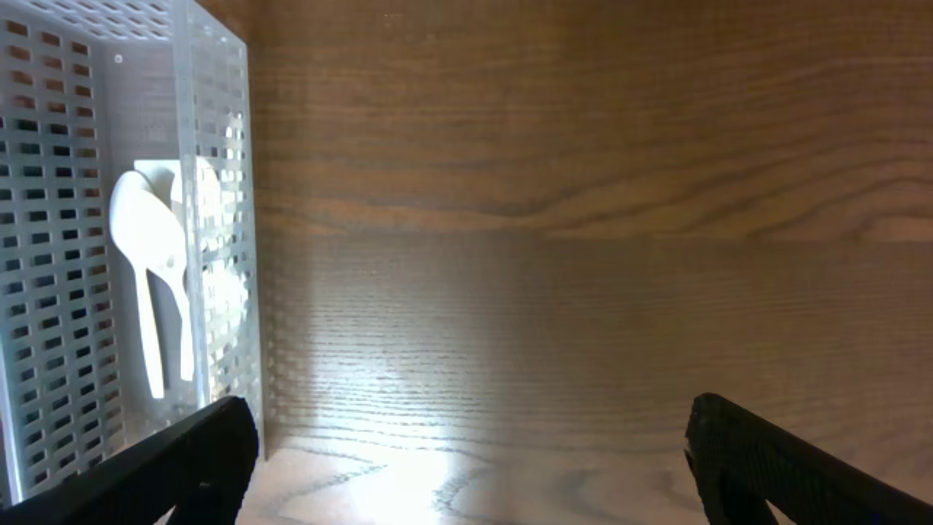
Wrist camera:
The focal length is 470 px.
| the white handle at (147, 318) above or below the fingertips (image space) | above |
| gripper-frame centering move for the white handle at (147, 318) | left: 23.4 cm; down: 11.2 cm |
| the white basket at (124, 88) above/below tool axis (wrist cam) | up: 4.5 cm |
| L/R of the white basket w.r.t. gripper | left |
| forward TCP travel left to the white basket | 27.4 cm |
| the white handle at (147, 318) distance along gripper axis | 22.4 cm |
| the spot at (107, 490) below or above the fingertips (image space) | below |
